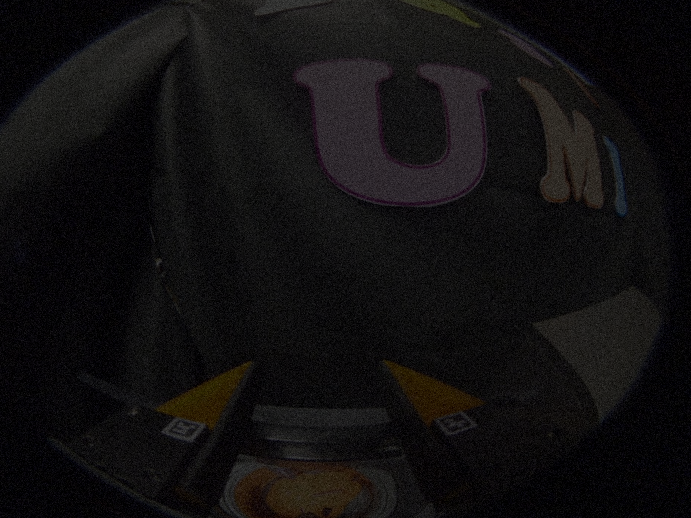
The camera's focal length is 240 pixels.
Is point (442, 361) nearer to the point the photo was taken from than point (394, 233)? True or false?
false
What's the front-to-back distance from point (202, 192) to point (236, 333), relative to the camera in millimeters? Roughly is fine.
87
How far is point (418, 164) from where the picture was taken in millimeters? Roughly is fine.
331
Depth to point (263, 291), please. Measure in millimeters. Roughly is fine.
396
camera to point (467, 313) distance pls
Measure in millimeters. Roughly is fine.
418
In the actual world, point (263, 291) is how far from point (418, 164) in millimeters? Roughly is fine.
345
